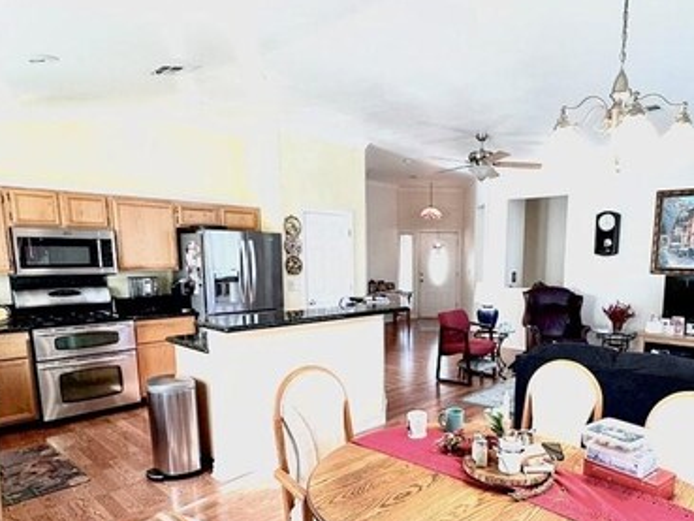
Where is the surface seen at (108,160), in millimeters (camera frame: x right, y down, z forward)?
(-2182, -883, 5404)

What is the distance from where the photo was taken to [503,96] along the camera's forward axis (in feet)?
13.8

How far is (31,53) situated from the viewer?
3.42 m

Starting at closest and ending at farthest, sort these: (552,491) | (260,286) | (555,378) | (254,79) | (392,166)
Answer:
(552,491), (555,378), (254,79), (260,286), (392,166)

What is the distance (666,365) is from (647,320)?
3558 mm

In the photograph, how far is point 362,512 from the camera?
137 cm

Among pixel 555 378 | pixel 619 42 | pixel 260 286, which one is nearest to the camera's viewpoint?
pixel 555 378

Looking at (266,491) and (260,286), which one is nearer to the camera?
(266,491)

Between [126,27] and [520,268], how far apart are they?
233 inches

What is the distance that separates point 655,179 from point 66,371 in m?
6.42

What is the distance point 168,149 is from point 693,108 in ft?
17.0

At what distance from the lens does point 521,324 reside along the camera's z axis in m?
6.81

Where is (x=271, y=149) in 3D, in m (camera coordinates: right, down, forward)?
(-0.72, -1.13, 5.74)

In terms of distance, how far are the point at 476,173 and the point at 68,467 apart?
13.4 feet

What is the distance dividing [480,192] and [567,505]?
300 inches

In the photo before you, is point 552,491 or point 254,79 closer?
point 552,491

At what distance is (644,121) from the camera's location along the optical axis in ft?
5.46

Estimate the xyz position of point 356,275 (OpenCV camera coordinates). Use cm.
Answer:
(17, 22, 627)

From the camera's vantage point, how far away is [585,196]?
6.22 metres

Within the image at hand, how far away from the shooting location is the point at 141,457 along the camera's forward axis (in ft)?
12.1

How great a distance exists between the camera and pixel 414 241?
10.5 meters

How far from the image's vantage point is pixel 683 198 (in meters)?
5.28

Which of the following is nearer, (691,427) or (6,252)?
(691,427)
